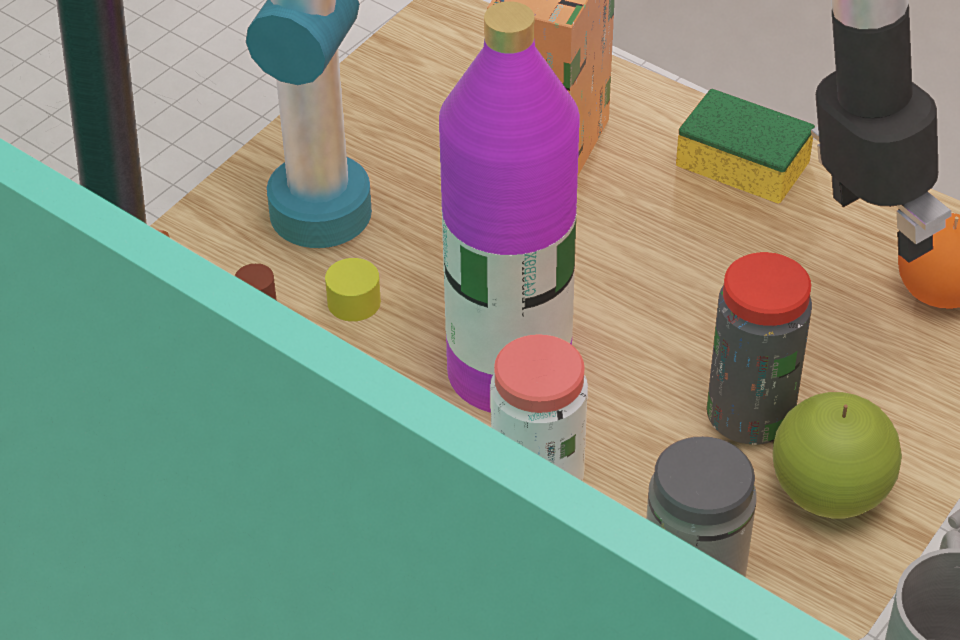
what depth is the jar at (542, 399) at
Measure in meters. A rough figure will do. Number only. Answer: 1.3
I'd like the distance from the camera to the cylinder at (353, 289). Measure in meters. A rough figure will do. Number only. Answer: 1.4
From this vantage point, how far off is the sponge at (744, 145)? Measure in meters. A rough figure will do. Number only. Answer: 1.5
